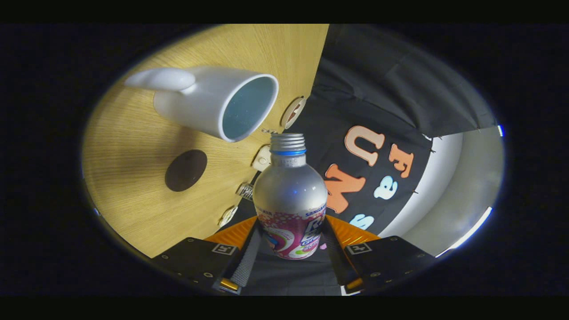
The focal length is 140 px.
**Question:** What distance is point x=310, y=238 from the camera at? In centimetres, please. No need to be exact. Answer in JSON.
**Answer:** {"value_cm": 12}

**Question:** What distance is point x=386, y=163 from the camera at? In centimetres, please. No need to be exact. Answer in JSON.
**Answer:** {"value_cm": 74}

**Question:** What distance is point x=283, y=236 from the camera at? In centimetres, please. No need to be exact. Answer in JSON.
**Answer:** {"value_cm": 11}

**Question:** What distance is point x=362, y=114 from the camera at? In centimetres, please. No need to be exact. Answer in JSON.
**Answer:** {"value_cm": 76}

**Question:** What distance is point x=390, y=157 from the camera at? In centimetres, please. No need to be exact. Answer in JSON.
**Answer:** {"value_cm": 74}

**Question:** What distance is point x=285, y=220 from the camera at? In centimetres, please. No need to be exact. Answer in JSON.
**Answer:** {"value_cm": 10}

